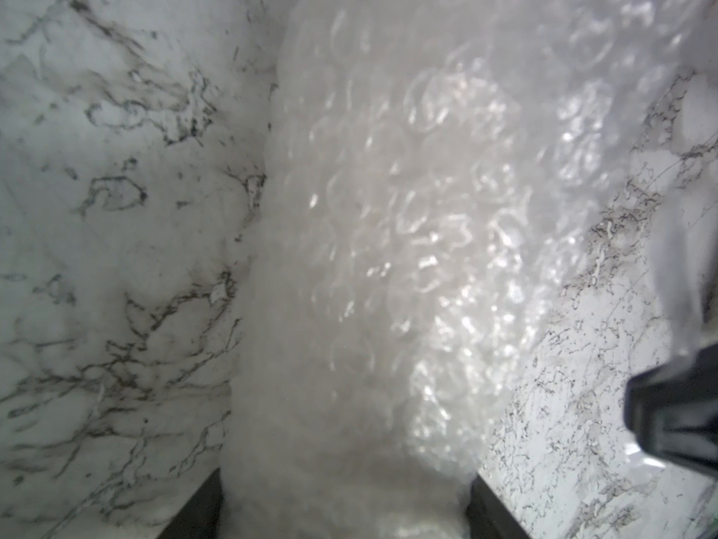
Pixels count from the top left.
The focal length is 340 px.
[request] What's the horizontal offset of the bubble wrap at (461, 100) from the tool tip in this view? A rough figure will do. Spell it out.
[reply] Right two centimetres
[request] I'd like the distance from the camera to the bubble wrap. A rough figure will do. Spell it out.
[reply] Six centimetres
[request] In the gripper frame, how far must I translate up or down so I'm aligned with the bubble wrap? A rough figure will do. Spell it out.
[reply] Up nine centimetres
